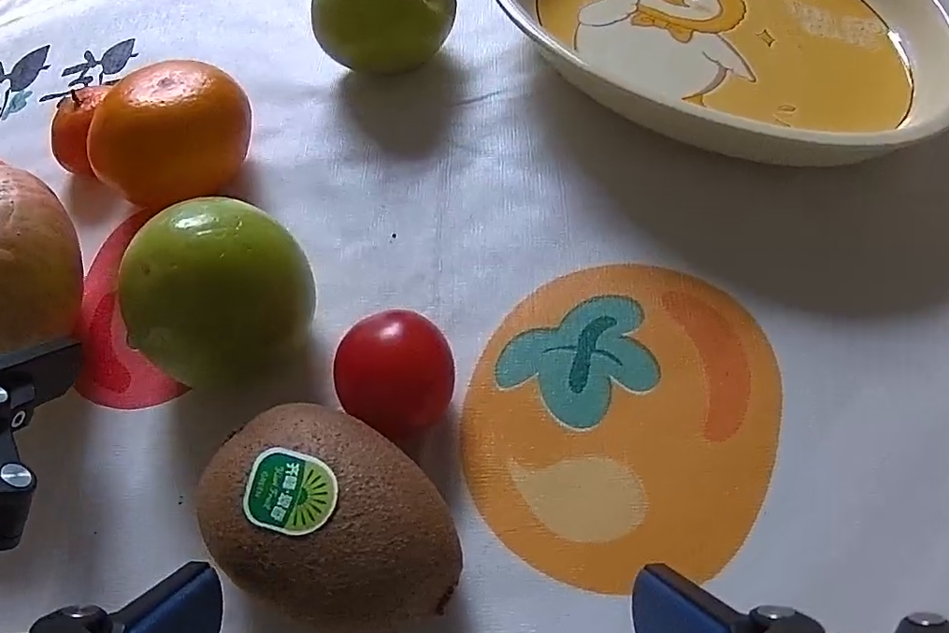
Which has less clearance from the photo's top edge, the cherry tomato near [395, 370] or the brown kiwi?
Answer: the cherry tomato
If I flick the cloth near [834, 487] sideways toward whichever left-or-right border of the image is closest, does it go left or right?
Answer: right
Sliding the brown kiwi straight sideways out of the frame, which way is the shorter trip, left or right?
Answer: left
